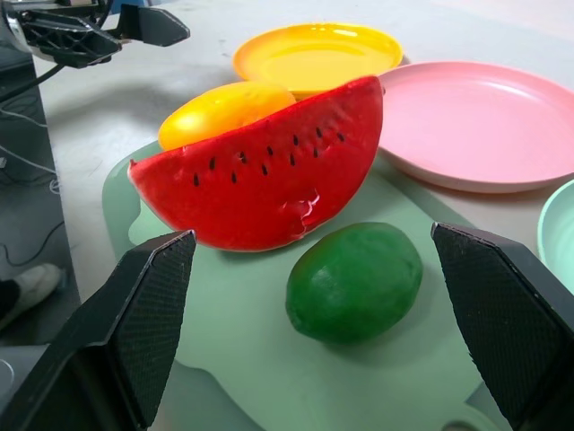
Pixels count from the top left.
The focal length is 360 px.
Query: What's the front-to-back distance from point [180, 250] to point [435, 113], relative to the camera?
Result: ~22.2 centimetres
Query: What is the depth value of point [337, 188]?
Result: ~21.2 centimetres
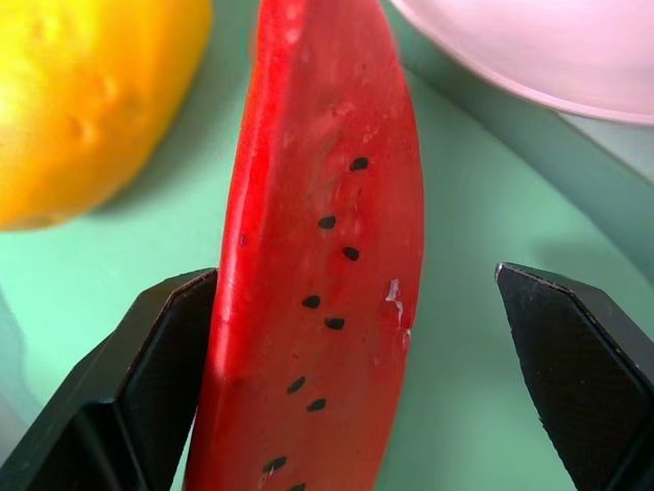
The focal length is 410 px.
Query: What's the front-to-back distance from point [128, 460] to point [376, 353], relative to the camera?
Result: ~3.3 centimetres
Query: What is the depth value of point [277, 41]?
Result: ~6.5 centimetres
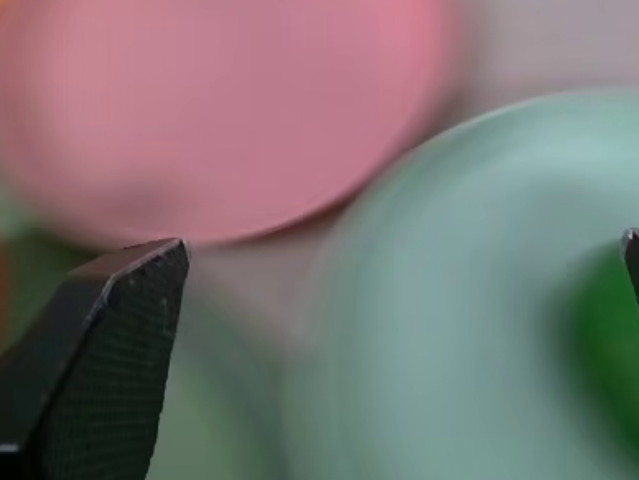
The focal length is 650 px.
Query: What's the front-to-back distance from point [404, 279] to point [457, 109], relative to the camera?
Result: ~3.3 centimetres
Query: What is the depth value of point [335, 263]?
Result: ~21.7 centimetres
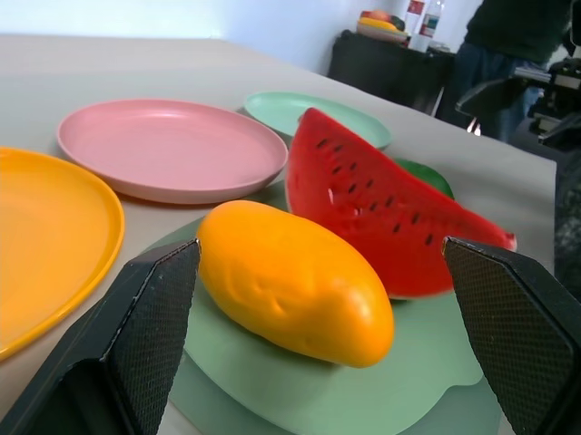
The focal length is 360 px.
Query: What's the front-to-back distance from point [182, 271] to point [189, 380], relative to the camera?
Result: ~5.7 centimetres
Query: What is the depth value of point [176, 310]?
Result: ~8.2 centimetres
